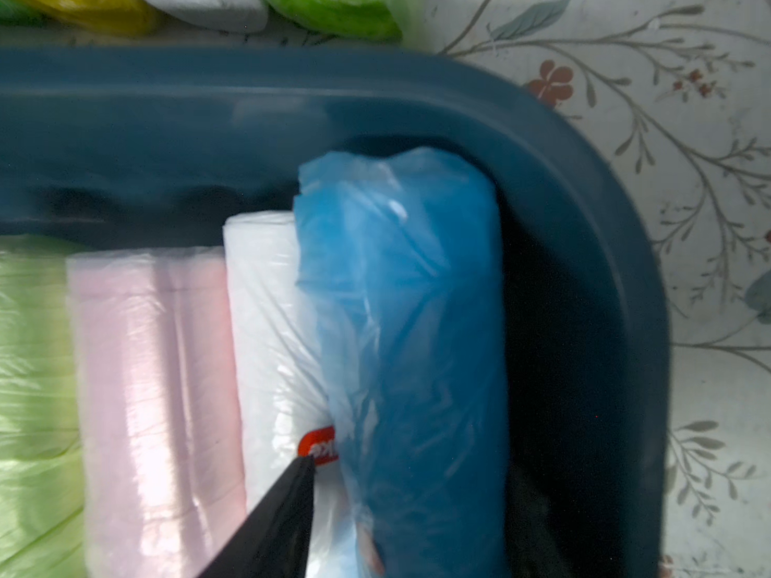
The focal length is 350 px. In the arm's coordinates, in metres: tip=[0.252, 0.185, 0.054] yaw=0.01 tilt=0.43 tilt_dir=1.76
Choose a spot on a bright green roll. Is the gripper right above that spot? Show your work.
Bright green roll: pixel (4, 467)
Spot straight below the gripper: (423, 409)
Offset right in the image ≈ -0.115 m
Offset up in the image ≈ 0.000 m
Image right, in the arm's axes = (cos(yaw), sin(yaw)) = (cos(0.01), sin(0.01)) = (1.000, 0.010)
Image up, in the arm's axes = (-sin(yaw), cos(yaw)) = (-0.010, 1.000)
Move = offset right × image right + offset up × image up = -0.115 × (1.000, 0.010) + 0.000 × (-0.010, 1.000) = (-0.115, -0.001) m
Target = tip + move = (0.252, 0.185) + (-0.115, -0.001) = (0.137, 0.184) m
Distance to move = √((-0.115)² + (-0.001)²) = 0.115 m
Lined up (within 0.02 m)? 0.115 ≥ 0.02, so no
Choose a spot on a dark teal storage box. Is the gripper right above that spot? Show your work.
Dark teal storage box: pixel (101, 148)
Spot straight below the gripper: (423, 409)
Offset right in the image ≈ -0.079 m
Offset up in the image ≈ 0.082 m
Image right, in the arm's axes = (cos(yaw), sin(yaw)) = (cos(0.01), sin(0.01)) = (1.000, 0.010)
Image up, in the arm's axes = (-sin(yaw), cos(yaw)) = (-0.010, 1.000)
Move = offset right × image right + offset up × image up = -0.079 × (1.000, 0.010) + 0.082 × (-0.010, 1.000) = (-0.080, 0.081) m
Target = tip + move = (0.252, 0.185) + (-0.080, 0.081) = (0.172, 0.266) m
Distance to move = √((-0.080)² + 0.081²) = 0.114 m
Lined up (within 0.02 m)? 0.114 ≥ 0.02, so no
